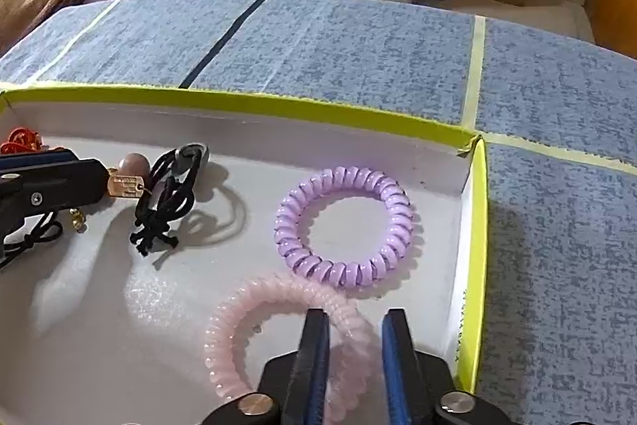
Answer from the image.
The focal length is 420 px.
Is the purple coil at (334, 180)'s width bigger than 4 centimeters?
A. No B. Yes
B
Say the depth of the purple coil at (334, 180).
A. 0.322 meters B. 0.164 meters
B
